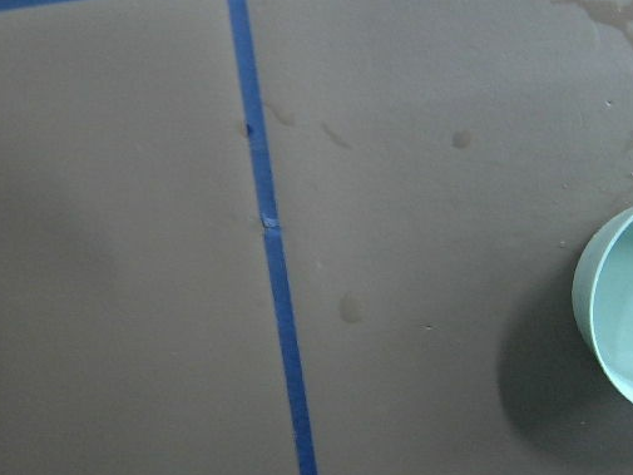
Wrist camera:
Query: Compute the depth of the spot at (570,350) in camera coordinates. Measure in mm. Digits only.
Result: 316
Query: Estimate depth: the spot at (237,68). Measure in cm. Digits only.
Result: 30.2
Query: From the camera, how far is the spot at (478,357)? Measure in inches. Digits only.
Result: 12.4
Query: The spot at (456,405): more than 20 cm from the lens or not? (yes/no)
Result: yes
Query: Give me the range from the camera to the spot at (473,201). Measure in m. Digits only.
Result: 0.309
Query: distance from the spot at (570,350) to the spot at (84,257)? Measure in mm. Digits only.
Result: 266
